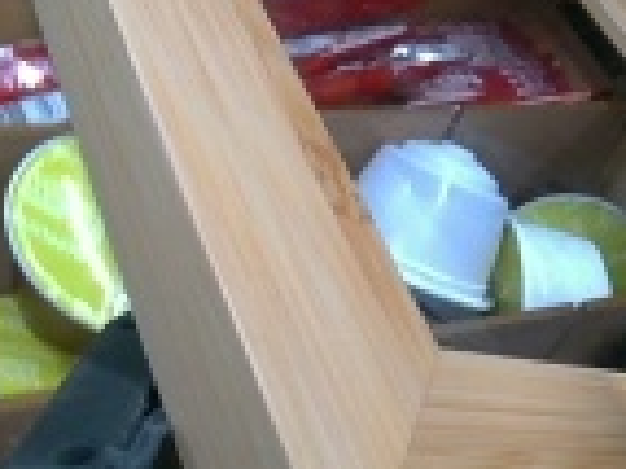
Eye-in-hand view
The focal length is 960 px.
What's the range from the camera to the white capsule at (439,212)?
I'd say 0.24 m.
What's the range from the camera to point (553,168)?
I'd say 0.30 m.
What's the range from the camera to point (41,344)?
I'd say 0.21 m.
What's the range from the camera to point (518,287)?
I'd say 0.24 m.
